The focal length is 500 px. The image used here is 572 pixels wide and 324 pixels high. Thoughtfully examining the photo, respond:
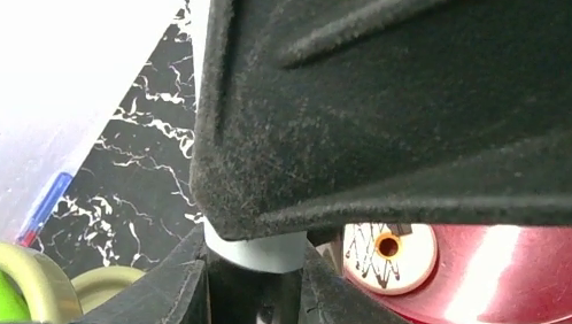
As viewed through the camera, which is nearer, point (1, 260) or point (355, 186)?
point (355, 186)

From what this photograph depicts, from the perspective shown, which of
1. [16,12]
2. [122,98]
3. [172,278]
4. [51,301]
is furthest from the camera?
[122,98]

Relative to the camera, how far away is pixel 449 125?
0.190 ft

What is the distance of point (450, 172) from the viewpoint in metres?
0.059

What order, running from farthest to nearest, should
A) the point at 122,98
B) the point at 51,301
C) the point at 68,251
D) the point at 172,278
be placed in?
the point at 122,98, the point at 68,251, the point at 51,301, the point at 172,278

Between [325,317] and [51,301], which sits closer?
[325,317]

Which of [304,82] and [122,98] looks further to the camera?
[122,98]

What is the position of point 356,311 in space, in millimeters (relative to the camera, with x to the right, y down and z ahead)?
(12, 25, 84)

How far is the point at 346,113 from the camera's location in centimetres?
6.4

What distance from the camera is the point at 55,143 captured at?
1.849ft

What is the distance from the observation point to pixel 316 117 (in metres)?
0.066

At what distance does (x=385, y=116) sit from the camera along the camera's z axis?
0.202 feet

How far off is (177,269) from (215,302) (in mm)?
15

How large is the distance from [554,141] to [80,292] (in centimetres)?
32.6

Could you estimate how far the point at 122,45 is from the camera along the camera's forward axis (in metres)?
0.582

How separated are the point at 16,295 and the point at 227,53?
0.553 feet

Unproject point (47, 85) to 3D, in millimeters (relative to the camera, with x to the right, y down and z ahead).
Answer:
(-263, -84, 536)

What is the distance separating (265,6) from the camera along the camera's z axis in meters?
0.062

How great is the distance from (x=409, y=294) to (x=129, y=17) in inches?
17.23

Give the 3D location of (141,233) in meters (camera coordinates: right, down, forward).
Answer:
(-0.147, 0.073, 0.498)

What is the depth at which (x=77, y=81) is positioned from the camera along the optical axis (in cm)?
55.8

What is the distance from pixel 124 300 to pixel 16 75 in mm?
506

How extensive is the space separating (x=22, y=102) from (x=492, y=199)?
22.26 inches
